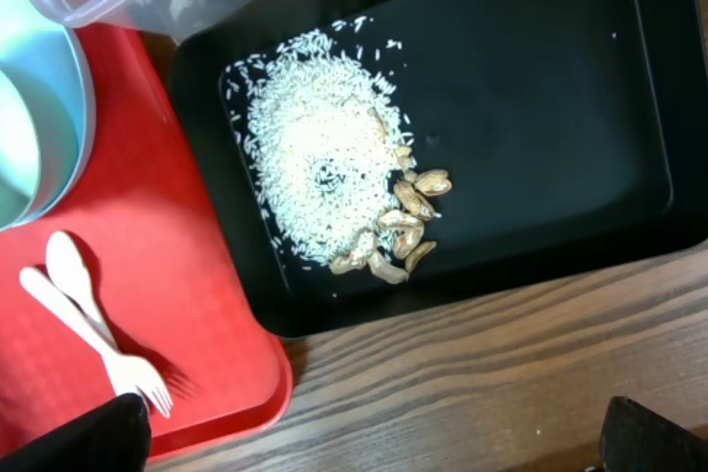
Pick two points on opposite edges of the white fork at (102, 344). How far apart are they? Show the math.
True size ≈ 15.2 cm
Endpoints: (21, 276), (170, 401)
Size in pixels = sqrt((170 - 21)^2 + (401 - 276)^2) = 194 px
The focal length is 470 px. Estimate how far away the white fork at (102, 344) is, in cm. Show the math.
Depth = focal length * true size / size in pixels = 470 * 15.2 / 194 = 36.8 cm
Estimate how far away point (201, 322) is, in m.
0.349
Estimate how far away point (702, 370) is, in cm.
29.3
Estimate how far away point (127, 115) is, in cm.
32.1
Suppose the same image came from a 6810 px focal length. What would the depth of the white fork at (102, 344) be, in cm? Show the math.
Depth = focal length * true size / size in pixels = 6810 * 15.2 / 194 = 533.6 cm
